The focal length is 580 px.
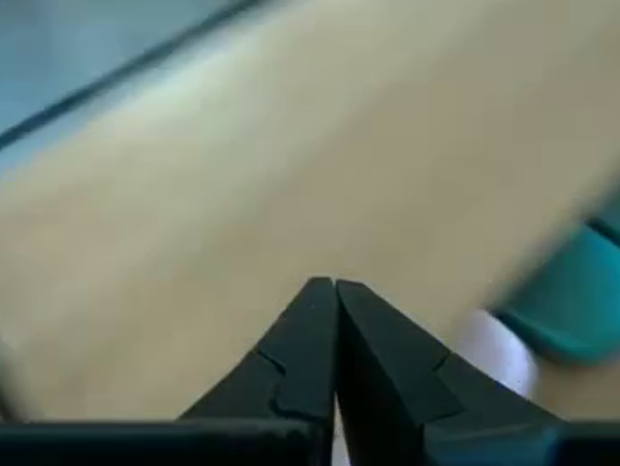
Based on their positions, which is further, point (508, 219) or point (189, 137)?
point (189, 137)

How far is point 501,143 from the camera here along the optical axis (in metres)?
0.250

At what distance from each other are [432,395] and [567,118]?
0.742ft

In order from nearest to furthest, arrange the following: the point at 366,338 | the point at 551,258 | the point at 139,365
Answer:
the point at 366,338
the point at 139,365
the point at 551,258

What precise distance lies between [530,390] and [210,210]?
0.688ft

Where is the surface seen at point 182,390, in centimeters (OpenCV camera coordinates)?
(-4.5, 5.5, 20.4)

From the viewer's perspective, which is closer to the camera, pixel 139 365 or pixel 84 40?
pixel 139 365

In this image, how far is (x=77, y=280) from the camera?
23.1 centimetres

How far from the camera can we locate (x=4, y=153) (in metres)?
1.705

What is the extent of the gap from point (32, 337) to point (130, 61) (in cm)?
184.2

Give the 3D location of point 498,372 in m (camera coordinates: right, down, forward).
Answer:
(0.099, 0.073, 0.309)

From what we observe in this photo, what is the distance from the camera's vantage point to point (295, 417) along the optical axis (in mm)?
59

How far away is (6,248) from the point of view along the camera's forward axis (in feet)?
0.795

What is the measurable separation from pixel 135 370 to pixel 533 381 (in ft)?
0.749

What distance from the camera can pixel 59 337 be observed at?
0.716 feet

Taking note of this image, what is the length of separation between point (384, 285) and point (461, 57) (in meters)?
0.133

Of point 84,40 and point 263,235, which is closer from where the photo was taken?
point 263,235

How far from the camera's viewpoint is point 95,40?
77.37 inches

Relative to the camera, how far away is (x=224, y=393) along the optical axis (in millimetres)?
63

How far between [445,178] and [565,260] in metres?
0.138

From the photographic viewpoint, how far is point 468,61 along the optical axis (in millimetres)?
282

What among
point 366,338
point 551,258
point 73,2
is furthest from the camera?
point 73,2

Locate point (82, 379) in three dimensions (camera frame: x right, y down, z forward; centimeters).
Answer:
(-8.3, 5.3, 20.9)
